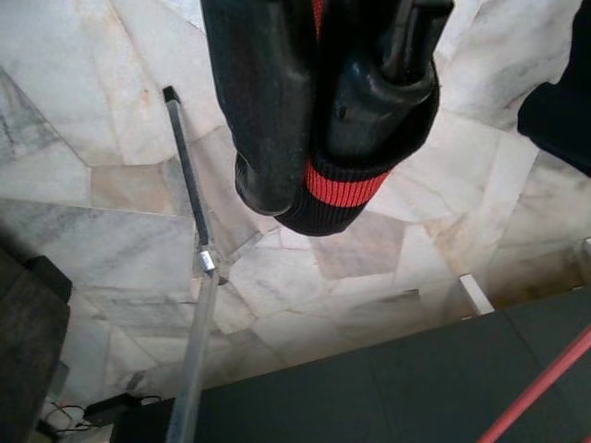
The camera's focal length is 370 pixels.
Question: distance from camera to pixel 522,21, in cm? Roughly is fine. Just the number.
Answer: 75

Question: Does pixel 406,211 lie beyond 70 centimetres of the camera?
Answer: yes

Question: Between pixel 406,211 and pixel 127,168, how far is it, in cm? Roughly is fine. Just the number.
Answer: 72

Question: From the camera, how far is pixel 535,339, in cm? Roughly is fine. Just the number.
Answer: 86

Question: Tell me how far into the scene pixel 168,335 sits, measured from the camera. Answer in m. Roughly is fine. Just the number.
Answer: 1.22

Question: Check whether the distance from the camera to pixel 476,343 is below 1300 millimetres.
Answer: yes

